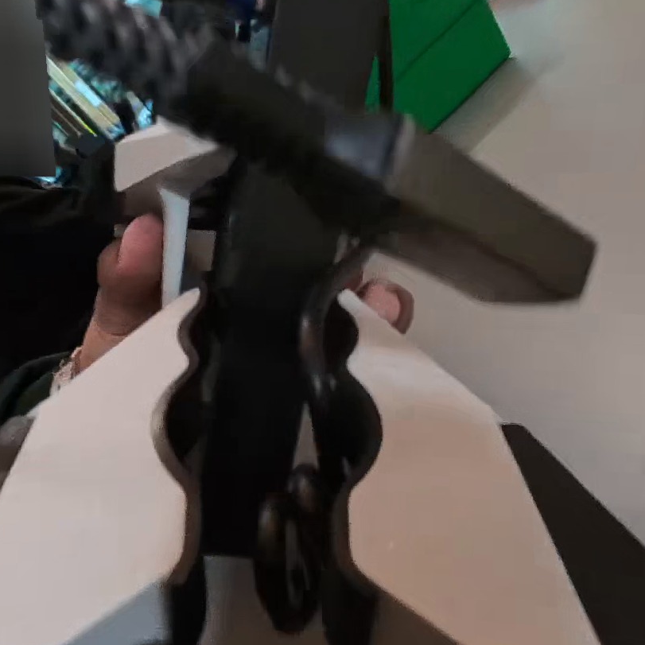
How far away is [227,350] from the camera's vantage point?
13.7 cm

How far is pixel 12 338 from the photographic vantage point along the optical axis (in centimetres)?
114.0

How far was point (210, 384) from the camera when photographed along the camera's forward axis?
5.55 inches

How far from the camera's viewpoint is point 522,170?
36.8 centimetres

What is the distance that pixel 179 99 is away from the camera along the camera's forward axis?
66 millimetres

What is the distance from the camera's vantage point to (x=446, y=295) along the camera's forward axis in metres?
0.326

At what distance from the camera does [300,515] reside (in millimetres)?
120

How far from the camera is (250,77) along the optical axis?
66 mm

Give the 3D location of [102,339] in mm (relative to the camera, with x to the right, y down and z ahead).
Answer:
(-83, 7, 234)

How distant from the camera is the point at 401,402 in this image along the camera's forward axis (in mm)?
98
